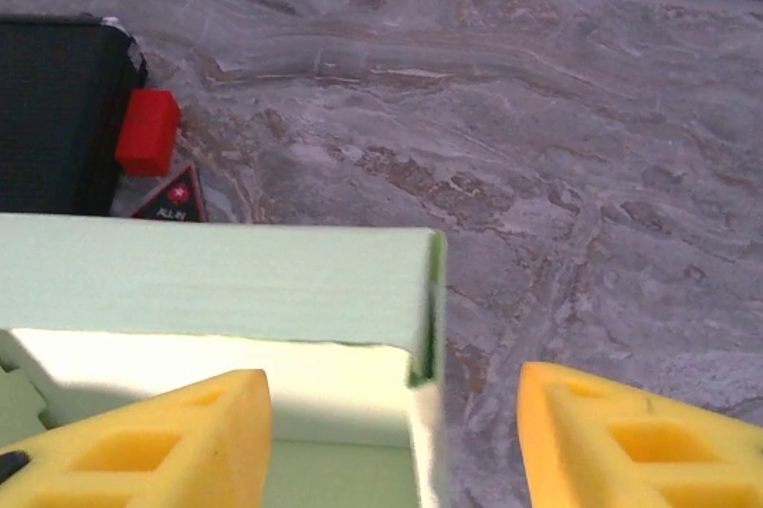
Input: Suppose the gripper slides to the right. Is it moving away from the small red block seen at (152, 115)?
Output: yep
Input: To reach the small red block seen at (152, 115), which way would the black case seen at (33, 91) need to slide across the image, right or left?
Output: right
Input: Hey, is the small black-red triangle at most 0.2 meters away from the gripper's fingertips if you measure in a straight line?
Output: nope
